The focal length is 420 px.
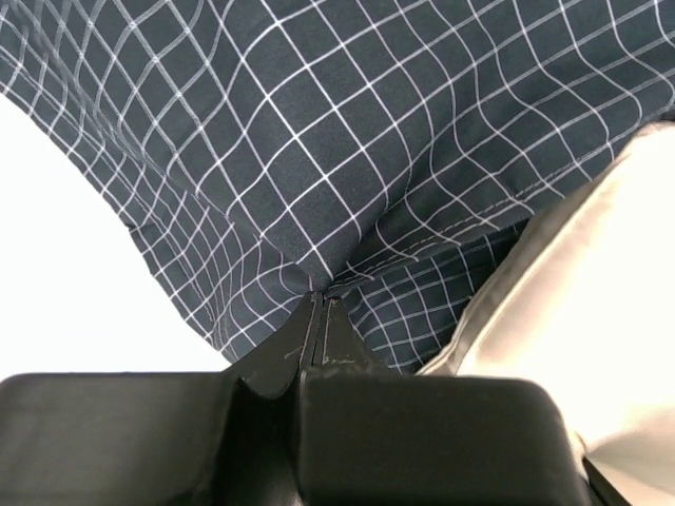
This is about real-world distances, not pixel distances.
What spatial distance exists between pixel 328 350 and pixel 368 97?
0.11m

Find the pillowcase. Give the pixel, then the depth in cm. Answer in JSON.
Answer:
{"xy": [316, 137], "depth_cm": 16.5}

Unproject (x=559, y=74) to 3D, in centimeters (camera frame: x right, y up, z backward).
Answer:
(9.9, 8.0, -18.5)

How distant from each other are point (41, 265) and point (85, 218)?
0.202ft

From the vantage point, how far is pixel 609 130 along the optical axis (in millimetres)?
173

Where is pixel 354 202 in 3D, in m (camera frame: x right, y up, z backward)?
(0.007, 0.020, -0.168)

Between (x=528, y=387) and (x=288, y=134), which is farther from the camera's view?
(x=288, y=134)

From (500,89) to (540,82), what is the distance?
1.8cm

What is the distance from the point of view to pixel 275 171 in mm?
169

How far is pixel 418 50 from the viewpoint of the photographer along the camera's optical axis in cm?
17.0

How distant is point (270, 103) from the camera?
16.3 cm

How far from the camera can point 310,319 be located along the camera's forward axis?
4.44 inches

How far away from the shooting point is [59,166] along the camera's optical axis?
0.865 feet

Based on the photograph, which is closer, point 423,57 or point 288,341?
point 288,341

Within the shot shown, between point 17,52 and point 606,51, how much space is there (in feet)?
0.95

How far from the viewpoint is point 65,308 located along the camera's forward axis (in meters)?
0.32

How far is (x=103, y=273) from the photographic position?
0.30 meters

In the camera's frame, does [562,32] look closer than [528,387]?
No
